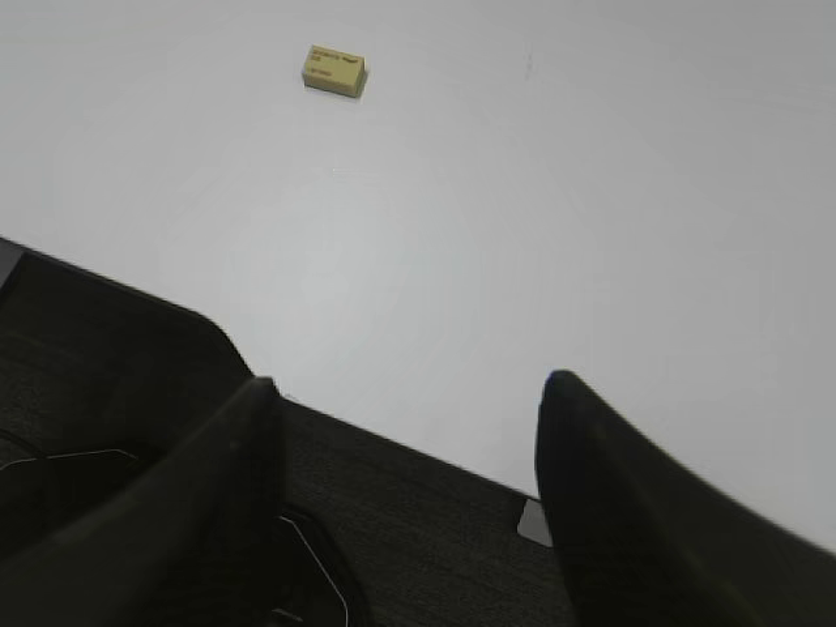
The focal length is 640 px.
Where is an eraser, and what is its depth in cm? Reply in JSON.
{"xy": [332, 71], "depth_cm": 36.2}
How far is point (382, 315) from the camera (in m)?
0.325
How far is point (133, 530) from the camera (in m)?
0.072
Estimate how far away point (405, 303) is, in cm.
32.7
